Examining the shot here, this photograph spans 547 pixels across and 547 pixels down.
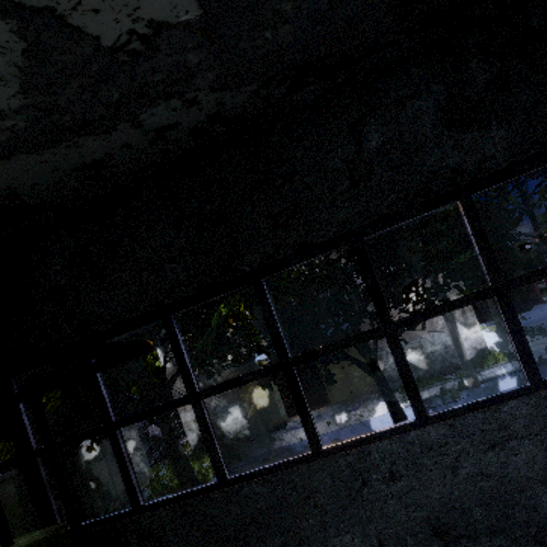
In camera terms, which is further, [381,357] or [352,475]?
[381,357]

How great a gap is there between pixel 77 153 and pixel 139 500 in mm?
4424

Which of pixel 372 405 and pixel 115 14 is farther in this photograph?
pixel 372 405

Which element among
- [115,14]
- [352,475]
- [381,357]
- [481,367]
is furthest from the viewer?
[381,357]

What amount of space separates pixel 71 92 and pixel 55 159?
1167 mm

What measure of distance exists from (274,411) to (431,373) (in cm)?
928

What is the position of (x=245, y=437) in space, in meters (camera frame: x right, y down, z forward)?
(-1.69, 10.23, 28.64)

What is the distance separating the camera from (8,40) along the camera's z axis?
395 centimetres

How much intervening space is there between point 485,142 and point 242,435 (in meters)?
26.1

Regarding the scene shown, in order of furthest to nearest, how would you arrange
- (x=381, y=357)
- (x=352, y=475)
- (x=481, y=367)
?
(x=381, y=357)
(x=481, y=367)
(x=352, y=475)

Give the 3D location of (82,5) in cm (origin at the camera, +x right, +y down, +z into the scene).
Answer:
(-142, -195, 391)

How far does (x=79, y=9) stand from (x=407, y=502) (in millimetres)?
5757

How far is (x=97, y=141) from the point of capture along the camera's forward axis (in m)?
5.65

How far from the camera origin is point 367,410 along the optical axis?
24305 millimetres

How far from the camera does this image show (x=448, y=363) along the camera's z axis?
26686 mm

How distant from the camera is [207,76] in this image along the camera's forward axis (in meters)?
5.27

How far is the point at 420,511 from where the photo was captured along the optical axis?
535cm

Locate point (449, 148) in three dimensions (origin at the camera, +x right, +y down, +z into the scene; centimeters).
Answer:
(202, -137, 576)

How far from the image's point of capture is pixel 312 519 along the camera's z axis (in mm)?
5603

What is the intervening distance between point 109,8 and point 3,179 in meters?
2.63

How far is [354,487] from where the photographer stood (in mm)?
5542

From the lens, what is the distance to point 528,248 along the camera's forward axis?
37.4ft
